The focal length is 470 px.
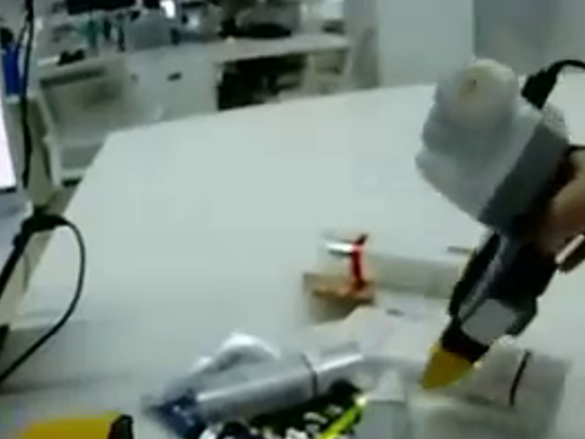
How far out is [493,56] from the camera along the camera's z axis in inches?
141.44

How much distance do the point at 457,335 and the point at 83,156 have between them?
2.02m

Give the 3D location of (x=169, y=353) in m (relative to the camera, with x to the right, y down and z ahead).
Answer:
(-0.109, 0.116, 0.391)

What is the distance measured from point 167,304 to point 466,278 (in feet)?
0.95

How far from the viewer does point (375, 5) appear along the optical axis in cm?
273.9

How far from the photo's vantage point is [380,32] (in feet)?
9.21

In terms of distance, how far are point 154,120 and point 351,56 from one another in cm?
90.8

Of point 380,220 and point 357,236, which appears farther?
point 380,220

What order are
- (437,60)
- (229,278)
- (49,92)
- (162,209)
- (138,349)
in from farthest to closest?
(437,60)
(49,92)
(162,209)
(229,278)
(138,349)

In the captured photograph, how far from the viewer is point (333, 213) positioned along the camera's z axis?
59.7 centimetres

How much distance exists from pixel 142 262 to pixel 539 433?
445 millimetres

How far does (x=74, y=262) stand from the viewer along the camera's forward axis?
0.56 m

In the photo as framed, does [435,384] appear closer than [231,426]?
Yes

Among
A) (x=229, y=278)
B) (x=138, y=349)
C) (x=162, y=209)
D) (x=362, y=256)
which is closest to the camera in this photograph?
(x=138, y=349)

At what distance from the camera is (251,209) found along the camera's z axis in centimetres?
63.7

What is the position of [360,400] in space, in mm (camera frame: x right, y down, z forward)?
(45, 129, 318)

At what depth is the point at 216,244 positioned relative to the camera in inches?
21.93

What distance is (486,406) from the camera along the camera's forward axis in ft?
0.96

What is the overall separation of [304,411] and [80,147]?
192.8cm

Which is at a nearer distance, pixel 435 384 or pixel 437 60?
pixel 435 384

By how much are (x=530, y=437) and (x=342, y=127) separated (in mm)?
763

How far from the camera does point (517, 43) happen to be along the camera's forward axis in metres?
3.26

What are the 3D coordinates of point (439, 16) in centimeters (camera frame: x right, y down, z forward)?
(95.9, -135.8, 283.4)
